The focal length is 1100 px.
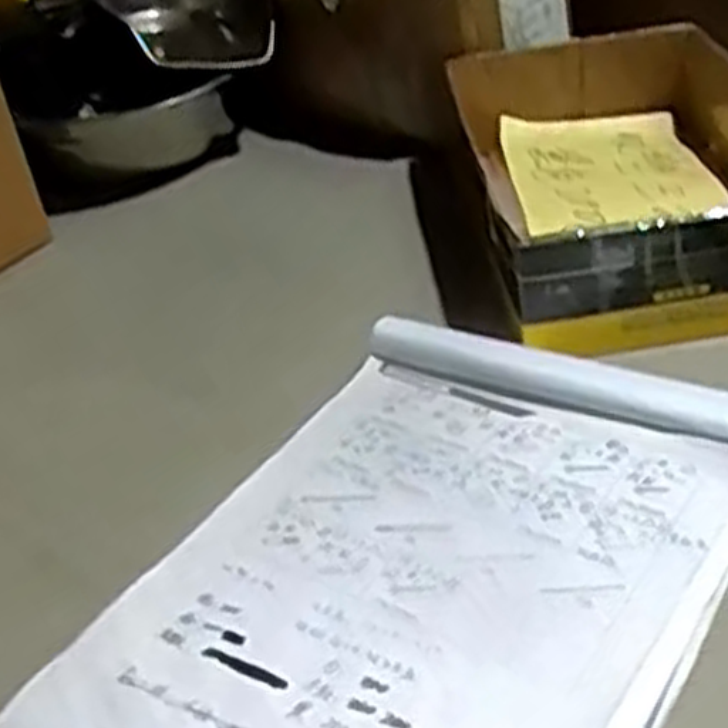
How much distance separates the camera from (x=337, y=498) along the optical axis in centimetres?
50.9

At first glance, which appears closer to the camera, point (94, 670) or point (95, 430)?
point (94, 670)

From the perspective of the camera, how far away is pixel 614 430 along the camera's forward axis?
1.691 feet

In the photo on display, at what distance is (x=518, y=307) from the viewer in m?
0.566

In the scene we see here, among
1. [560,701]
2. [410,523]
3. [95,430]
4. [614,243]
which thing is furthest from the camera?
[95,430]

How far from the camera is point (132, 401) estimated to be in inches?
31.35

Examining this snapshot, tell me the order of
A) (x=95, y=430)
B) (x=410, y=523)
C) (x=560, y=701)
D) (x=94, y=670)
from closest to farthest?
(x=560, y=701)
(x=94, y=670)
(x=410, y=523)
(x=95, y=430)

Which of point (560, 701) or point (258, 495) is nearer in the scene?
point (560, 701)

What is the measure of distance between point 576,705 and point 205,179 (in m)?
0.535

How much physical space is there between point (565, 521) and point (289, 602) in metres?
0.125

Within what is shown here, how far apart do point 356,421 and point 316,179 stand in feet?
1.039

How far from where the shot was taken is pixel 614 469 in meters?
0.492

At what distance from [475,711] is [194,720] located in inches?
4.28

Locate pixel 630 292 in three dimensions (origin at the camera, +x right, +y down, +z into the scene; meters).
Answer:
(0.138, -0.036, 0.561)

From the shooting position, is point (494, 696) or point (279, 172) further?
point (279, 172)

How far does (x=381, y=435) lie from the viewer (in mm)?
539

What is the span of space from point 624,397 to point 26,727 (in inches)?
12.00

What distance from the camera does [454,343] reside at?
1.885ft

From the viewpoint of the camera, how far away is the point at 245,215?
2.691 feet

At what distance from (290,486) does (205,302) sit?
32.1cm

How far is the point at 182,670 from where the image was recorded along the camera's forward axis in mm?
439

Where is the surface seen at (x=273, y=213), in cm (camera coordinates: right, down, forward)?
(-6.5, -10.8, 81.8)

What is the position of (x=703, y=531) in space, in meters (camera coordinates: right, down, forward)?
(0.146, 0.072, 0.458)
